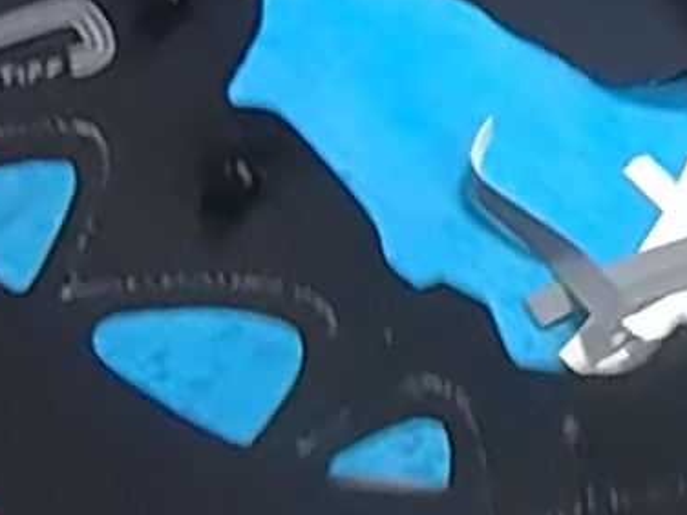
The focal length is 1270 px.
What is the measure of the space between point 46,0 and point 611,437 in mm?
147

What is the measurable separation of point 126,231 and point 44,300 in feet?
0.07

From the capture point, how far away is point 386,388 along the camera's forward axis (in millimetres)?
249

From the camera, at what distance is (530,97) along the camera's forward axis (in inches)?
18.62

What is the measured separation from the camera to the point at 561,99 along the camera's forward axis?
1.551 feet

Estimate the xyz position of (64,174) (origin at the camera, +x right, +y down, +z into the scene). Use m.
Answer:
(-0.055, -0.017, 0.264)

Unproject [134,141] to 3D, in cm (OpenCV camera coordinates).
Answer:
(-4.1, -2.3, 26.4)

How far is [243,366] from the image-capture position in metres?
0.25

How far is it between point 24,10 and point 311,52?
21.8 cm

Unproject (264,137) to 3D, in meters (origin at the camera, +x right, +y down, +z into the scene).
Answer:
(-0.015, -0.024, 0.258)

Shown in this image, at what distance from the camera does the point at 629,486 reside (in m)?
0.24

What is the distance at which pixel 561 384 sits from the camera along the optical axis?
243 millimetres

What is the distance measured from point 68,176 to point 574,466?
117 mm

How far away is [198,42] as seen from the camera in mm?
265

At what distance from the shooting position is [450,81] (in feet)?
1.57

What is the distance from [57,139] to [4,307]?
36mm

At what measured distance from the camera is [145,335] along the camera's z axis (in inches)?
10.01
